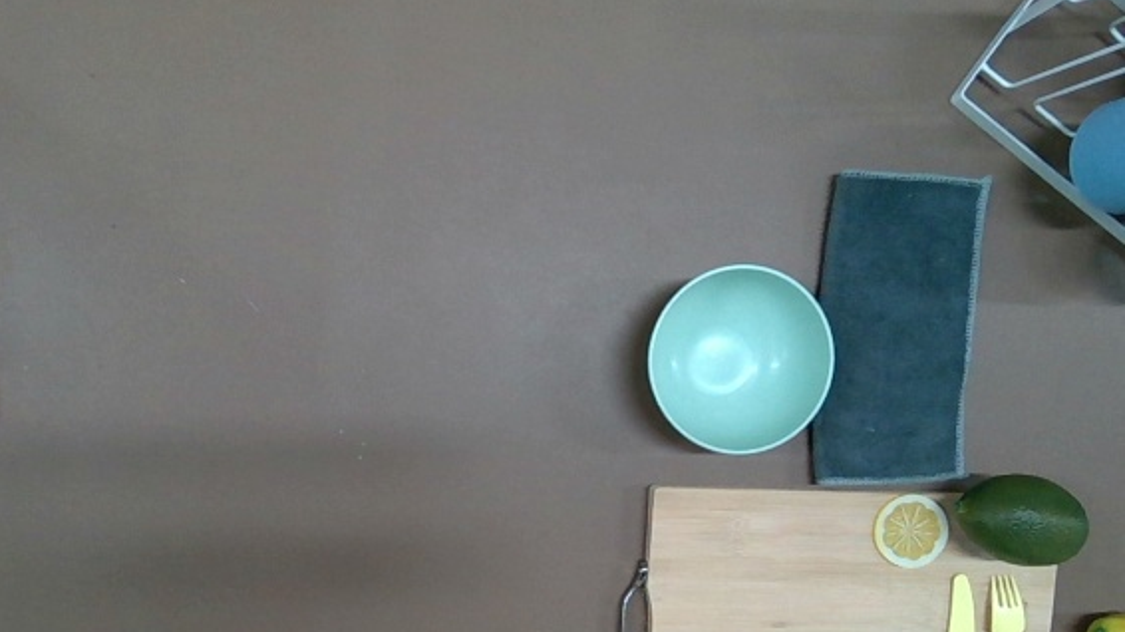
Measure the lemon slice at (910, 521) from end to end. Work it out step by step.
Real size: about 5.8 cm
Opposite edges: (910, 493), (910, 567)
Apparent size = 567 - 493 = 74 px
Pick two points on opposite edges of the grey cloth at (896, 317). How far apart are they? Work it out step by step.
Real size: about 23.6 cm
Opposite edges: (883, 483), (909, 176)
Apparent size = sqrt((909 - 883)^2 + (483 - 176)^2) = 308 px
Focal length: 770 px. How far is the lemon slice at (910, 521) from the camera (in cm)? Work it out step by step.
Depth = focal length * real size / apparent size = 770 * 5.8 / 74 = 60.4 cm
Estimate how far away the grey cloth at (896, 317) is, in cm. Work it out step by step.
Depth = focal length * real size / apparent size = 770 * 23.6 / 308 = 59.0 cm
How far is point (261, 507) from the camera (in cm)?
59.1
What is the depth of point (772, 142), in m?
0.579
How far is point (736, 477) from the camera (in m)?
0.602
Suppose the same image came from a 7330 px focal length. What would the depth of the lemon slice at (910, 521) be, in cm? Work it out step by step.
Depth = focal length * real size / apparent size = 7330 * 5.8 / 74 = 574.5 cm
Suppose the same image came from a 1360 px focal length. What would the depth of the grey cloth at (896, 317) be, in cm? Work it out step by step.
Depth = focal length * real size / apparent size = 1360 * 23.6 / 308 = 104.2 cm
